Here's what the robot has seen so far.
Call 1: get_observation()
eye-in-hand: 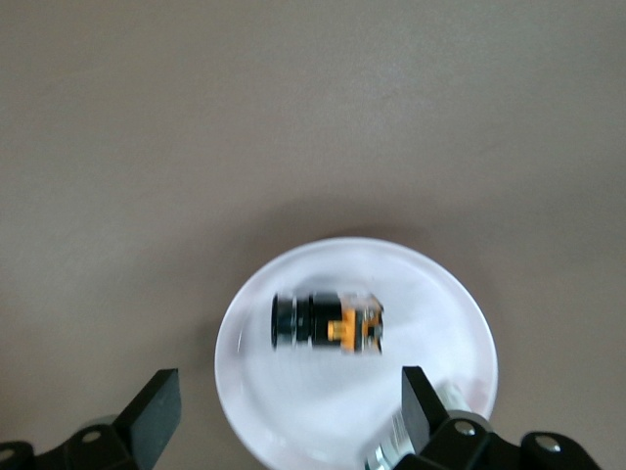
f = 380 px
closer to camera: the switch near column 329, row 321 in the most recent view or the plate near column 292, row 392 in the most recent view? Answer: switch
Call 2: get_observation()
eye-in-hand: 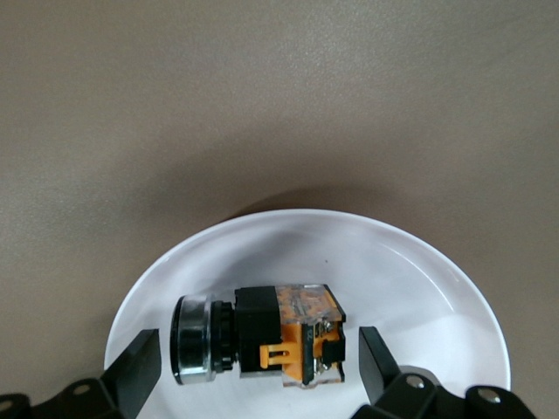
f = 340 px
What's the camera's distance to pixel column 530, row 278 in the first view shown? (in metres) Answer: 0.251
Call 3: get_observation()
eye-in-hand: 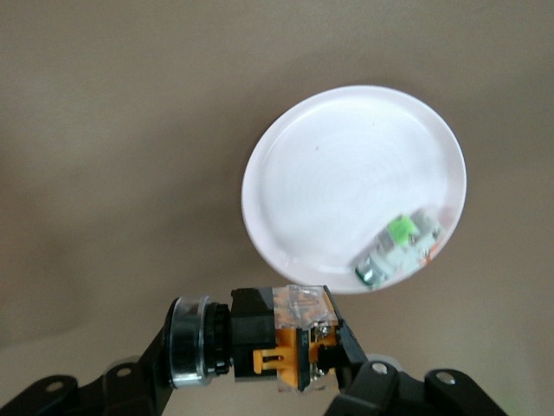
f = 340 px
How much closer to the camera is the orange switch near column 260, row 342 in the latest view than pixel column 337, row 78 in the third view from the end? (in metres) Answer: 0.111
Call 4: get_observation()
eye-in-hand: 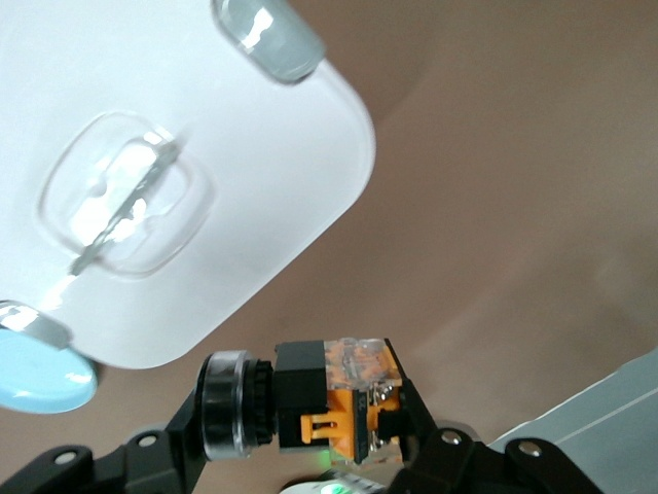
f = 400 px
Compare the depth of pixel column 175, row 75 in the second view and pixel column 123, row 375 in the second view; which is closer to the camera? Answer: pixel column 123, row 375 in the second view
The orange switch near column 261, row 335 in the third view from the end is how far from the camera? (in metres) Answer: 0.131
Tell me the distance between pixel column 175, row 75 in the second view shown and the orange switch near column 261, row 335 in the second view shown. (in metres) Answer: 0.112
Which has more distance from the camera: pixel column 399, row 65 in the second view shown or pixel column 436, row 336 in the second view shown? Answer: pixel column 436, row 336 in the second view shown
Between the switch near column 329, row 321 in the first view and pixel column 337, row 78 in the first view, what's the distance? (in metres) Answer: 0.150
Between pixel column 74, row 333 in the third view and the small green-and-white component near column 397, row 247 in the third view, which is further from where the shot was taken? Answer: pixel column 74, row 333 in the third view
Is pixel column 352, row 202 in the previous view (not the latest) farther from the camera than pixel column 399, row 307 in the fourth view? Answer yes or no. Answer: No
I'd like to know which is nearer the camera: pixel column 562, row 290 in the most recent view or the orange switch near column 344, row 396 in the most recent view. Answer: orange switch near column 344, row 396 in the most recent view
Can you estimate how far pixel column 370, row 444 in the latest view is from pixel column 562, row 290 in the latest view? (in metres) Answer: 0.541
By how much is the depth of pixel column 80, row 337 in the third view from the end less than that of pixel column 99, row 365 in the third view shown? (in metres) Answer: 0.223
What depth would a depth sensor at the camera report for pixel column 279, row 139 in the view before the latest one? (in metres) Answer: 0.278
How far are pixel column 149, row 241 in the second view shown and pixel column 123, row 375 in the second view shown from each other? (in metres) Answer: 0.064
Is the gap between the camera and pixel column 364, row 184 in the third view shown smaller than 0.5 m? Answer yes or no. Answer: Yes
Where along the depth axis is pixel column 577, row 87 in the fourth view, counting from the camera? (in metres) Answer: 0.407
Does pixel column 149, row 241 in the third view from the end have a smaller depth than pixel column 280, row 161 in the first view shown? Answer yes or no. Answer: Yes
